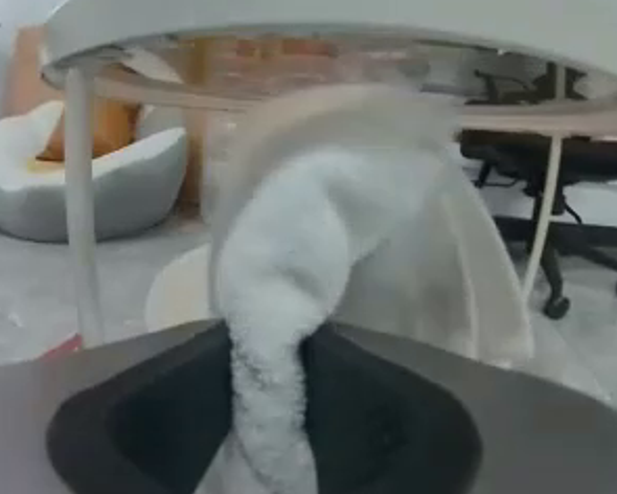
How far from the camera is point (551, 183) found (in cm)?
39.5

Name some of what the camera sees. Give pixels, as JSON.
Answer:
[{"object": "round white table", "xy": [367, 7]}, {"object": "fluffy white cloth", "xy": [312, 216]}]

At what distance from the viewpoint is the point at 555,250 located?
91.4 cm

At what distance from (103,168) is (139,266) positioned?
315 millimetres

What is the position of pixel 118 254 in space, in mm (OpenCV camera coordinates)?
(-570, 44, 873)

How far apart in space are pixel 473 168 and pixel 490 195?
152mm

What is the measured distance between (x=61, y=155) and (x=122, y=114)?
11.35 inches

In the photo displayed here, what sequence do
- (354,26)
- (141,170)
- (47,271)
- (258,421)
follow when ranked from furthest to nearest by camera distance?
(141,170)
(47,271)
(258,421)
(354,26)

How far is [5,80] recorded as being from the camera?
4.573ft

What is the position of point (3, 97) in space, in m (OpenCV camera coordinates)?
(-2.106, -0.907, 1.427)

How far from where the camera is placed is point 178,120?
45.32 inches

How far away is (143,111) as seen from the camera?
1.13 meters

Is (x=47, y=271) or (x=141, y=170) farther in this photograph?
(x=141, y=170)

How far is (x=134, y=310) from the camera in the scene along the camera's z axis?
64.0 centimetres

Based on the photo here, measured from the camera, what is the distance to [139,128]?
1121 mm

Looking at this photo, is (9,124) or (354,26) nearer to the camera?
(354,26)

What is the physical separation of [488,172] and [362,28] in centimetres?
140.8

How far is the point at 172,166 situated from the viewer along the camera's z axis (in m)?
1.00
